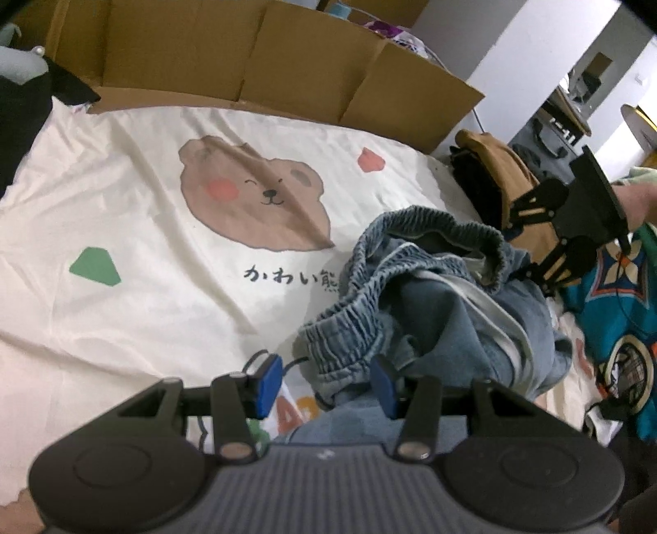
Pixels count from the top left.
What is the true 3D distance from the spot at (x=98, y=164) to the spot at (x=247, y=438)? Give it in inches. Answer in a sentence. The real-world distance between the spot at (x=98, y=164) and the spot at (x=247, y=438) is approximately 14.5 in.
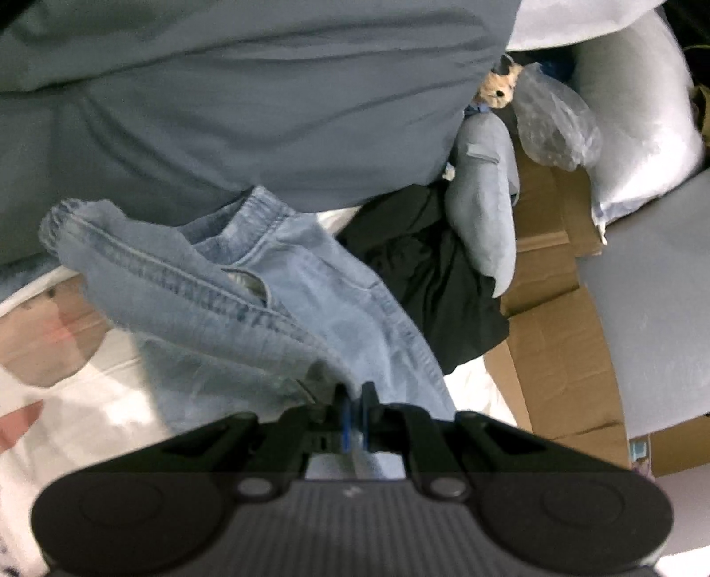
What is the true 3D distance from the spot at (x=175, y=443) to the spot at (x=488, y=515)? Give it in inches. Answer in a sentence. The real-world distance between the spot at (x=175, y=443) and the spot at (x=488, y=515) is approximately 2.9 in.
